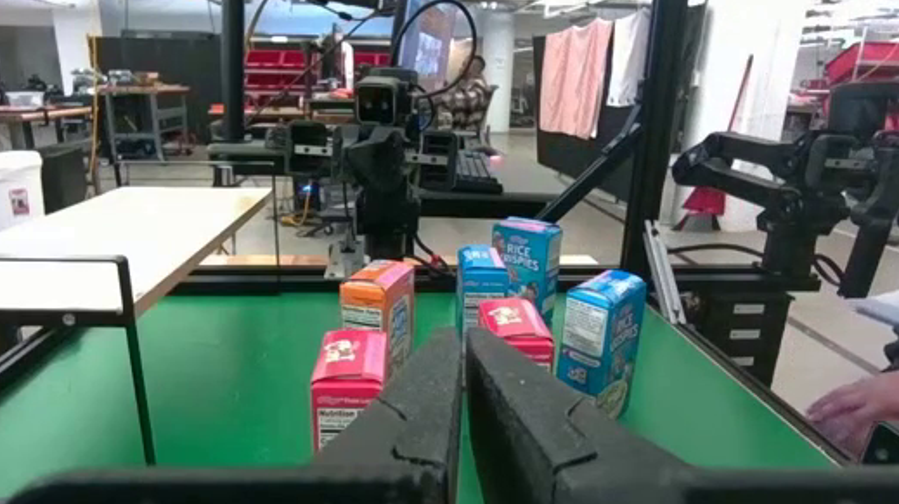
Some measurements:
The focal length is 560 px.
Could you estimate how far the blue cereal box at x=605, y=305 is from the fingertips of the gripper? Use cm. About 35.5 cm straight-line.
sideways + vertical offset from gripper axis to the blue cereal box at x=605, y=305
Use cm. Move the gripper 13.9 cm right and 13.1 cm down.
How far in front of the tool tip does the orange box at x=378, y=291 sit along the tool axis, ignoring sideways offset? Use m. The orange box at x=378, y=291: 0.250 m.
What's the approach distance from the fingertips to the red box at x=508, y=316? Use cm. That'd be 26.3 cm.
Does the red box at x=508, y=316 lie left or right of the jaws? My answer: right.
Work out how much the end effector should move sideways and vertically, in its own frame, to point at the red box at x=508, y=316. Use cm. Aligning the claw with the red box at x=508, y=316 in the gripper's own frame takes 5.7 cm right and 12.3 cm down.
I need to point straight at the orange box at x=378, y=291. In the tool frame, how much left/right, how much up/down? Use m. The sideways and vertical offset from the gripper's axis to the orange box at x=378, y=291 is 0.034 m left and 0.098 m down.
